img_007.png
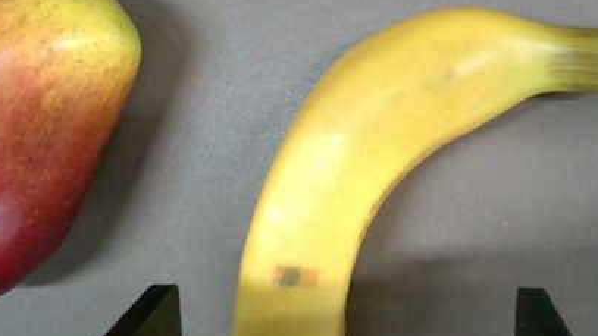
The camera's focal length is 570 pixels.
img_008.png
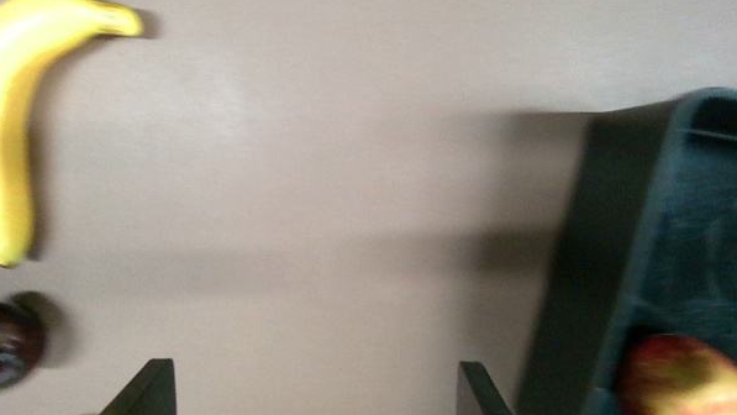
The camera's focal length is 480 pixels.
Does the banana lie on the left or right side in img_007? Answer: Right
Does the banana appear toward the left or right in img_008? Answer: Left
